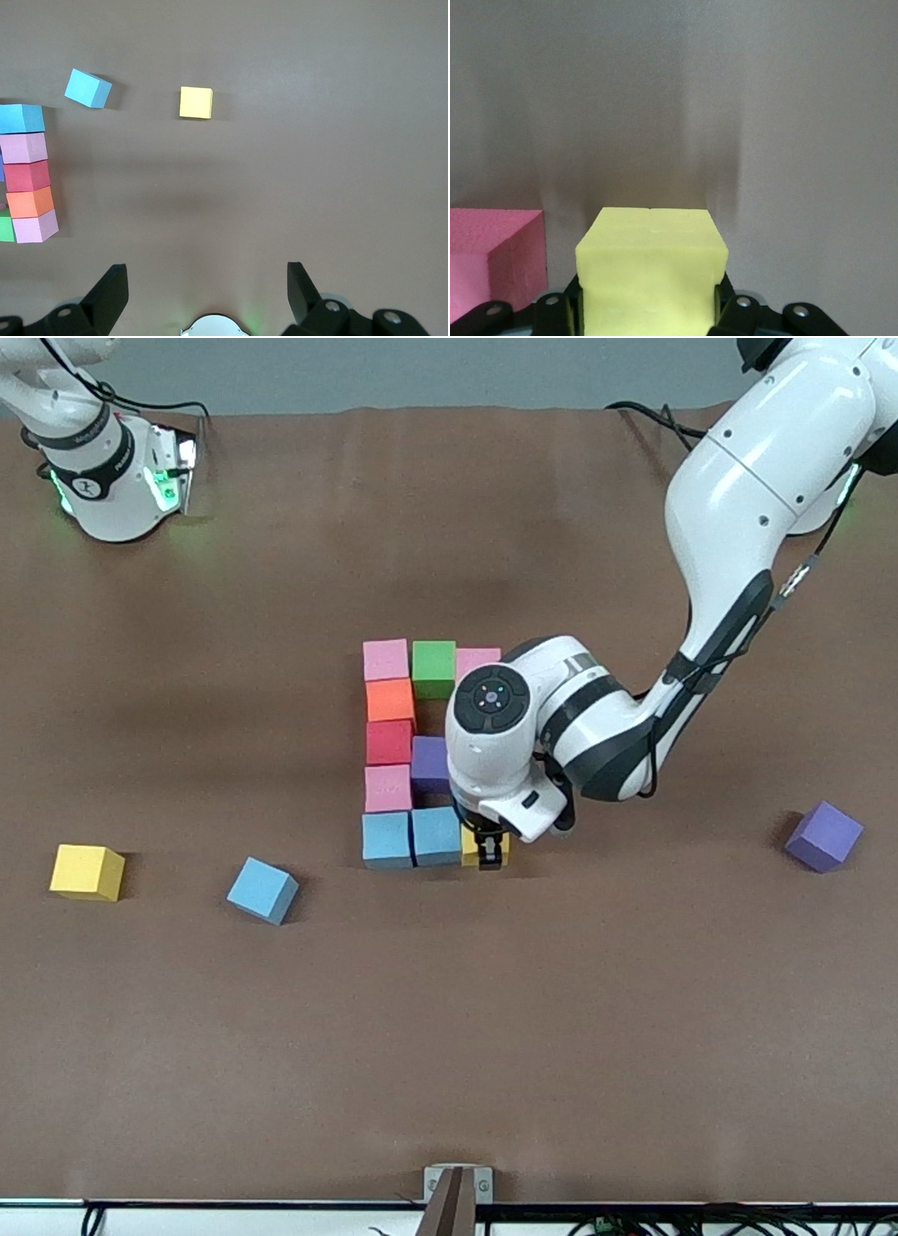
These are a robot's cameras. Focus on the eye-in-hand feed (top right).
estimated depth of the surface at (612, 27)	6 inches
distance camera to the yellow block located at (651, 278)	5 inches
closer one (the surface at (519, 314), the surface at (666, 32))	the surface at (519, 314)
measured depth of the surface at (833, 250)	7 inches
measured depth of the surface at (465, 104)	6 inches
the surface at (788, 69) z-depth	7 inches
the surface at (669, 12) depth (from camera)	6 inches
